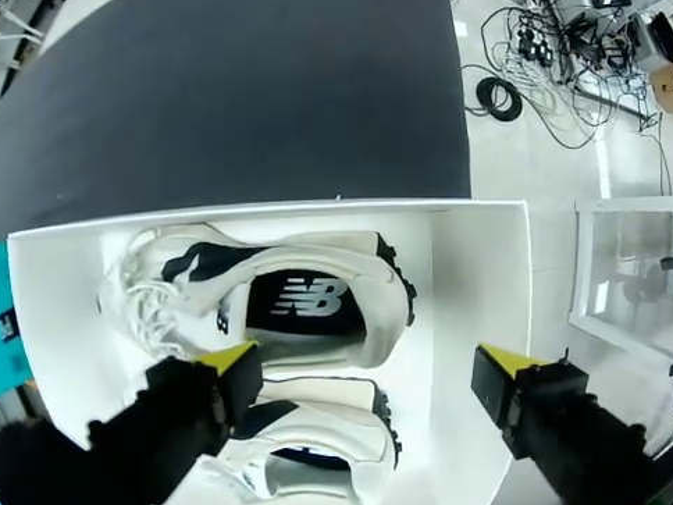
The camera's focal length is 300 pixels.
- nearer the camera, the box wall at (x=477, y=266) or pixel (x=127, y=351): the box wall at (x=477, y=266)
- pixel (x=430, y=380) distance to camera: 0.26 metres
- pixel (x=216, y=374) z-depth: 0.08 metres
